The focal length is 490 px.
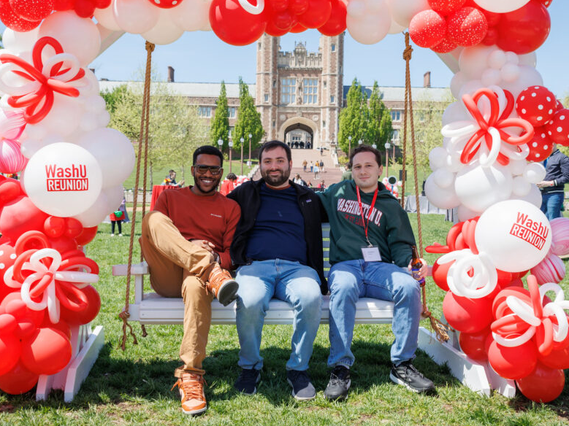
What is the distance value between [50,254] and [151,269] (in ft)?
2.22

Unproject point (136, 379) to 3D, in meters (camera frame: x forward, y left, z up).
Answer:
(3.29, 0.97, -1.09)

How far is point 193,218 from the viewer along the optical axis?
11.5ft

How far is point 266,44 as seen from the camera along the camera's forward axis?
172 ft

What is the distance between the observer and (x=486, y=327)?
308 cm

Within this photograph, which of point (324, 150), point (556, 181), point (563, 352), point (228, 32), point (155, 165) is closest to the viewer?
point (563, 352)

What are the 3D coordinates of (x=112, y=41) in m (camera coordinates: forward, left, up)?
(3.47, 1.21, 1.20)

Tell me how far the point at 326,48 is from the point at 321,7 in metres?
53.8

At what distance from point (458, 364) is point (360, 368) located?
2.19 ft

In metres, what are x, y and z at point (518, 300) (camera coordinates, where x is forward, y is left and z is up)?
(2.79, -1.34, -0.50)

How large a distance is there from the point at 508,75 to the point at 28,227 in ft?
10.4

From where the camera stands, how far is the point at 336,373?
123 inches

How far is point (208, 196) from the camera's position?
357 cm

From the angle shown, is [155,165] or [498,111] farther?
[155,165]

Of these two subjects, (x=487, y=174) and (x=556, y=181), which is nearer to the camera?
(x=487, y=174)

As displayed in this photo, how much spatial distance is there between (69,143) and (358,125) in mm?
43312

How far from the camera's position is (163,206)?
3.47 meters

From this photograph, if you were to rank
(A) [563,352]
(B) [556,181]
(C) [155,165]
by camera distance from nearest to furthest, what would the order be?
(A) [563,352], (B) [556,181], (C) [155,165]

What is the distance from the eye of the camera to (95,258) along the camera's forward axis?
7.68 metres

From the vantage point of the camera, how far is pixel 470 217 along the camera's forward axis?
131 inches

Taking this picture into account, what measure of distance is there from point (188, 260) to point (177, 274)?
32 centimetres

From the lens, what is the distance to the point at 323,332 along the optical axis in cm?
441
